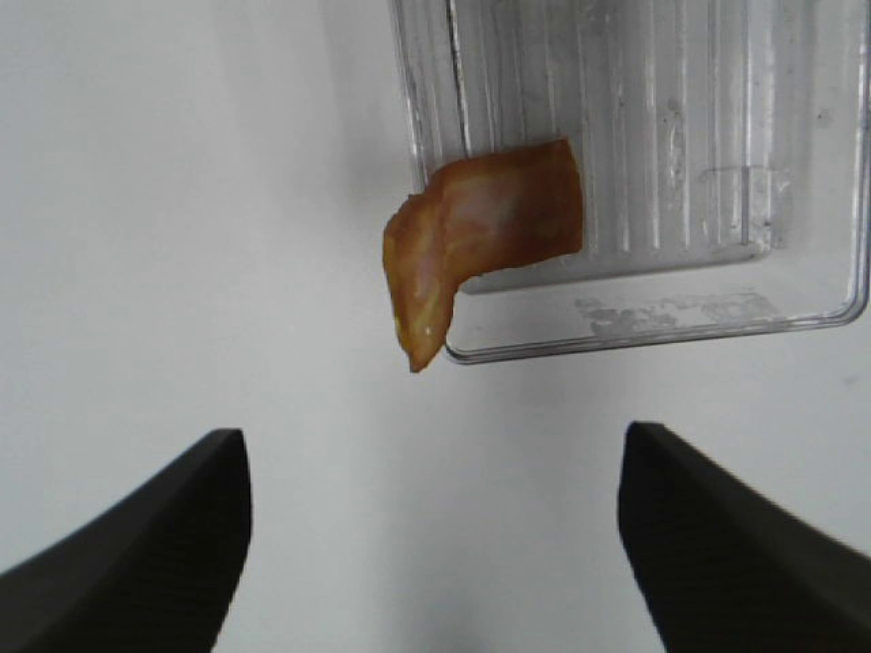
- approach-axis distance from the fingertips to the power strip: Power strip not visible
